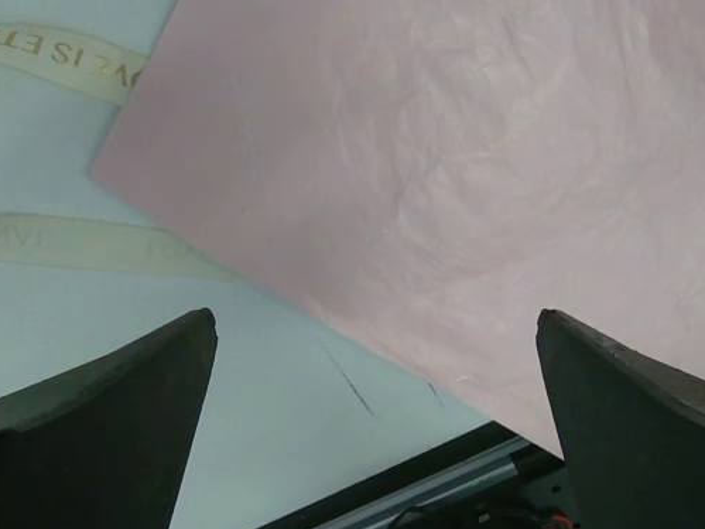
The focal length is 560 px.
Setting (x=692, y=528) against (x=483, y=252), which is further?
(x=483, y=252)

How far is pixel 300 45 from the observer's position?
25.2cm

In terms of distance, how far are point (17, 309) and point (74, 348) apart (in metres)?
0.035

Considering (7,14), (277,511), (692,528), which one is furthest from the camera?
(277,511)

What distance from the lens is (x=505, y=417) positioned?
341 millimetres

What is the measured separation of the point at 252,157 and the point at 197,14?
6.7cm

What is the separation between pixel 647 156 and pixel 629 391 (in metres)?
0.224

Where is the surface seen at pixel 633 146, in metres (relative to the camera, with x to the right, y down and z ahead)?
(0.143, -0.060, 0.272)

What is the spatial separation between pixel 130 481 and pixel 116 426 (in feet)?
0.043

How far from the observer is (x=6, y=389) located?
0.327m

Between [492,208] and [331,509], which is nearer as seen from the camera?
[492,208]

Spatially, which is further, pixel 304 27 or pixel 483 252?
pixel 483 252

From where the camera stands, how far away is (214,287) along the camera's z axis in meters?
0.302

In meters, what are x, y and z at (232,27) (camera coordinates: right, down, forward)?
(-0.054, -0.106, 0.249)

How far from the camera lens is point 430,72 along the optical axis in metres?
0.257

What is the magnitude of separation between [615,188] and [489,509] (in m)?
0.224

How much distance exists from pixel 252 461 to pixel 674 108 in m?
0.313

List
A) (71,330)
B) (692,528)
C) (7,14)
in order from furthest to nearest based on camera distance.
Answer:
(71,330) → (7,14) → (692,528)

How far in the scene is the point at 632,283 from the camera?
30.4cm

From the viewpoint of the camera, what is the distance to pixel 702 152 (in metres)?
0.274

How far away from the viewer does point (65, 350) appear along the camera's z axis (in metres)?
0.316

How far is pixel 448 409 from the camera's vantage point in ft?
1.111

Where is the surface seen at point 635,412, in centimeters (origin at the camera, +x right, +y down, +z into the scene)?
(4.7, 2.5, 8.9)
